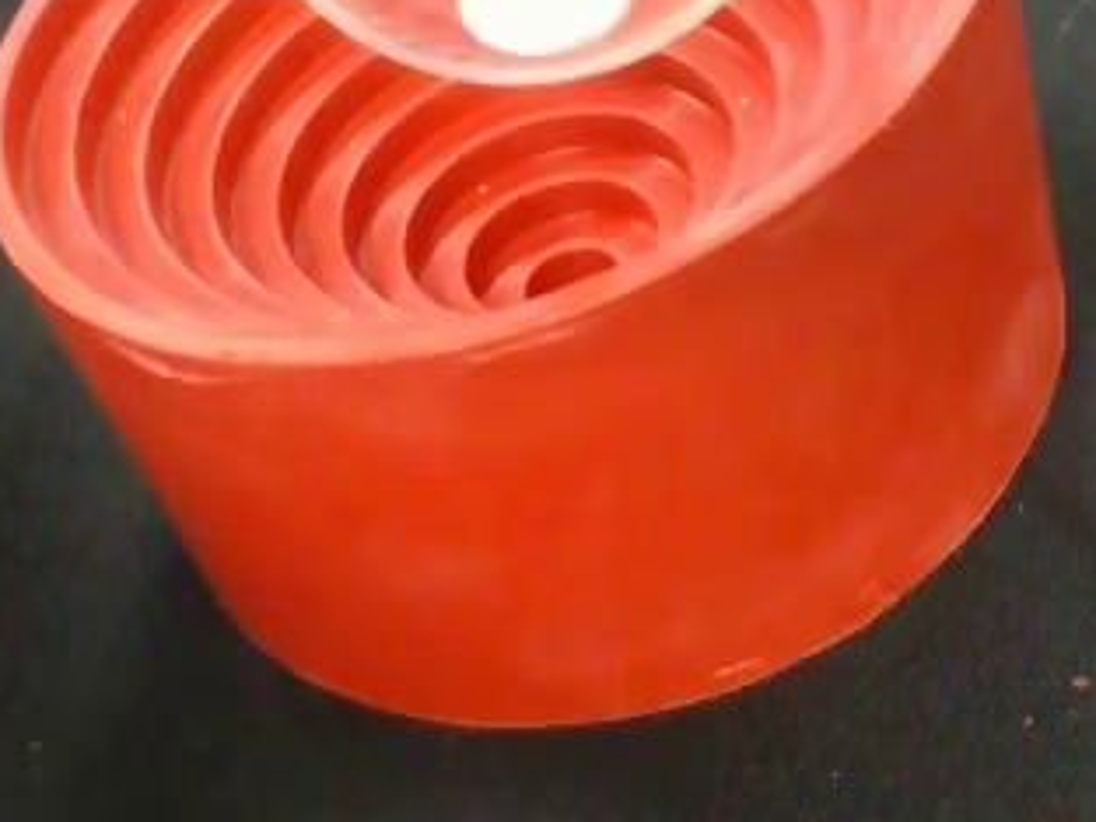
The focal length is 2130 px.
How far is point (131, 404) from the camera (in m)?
0.181
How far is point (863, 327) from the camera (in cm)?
16.8
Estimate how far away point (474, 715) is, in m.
0.192
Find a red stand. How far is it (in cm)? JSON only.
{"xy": [512, 358], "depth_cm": 15.8}
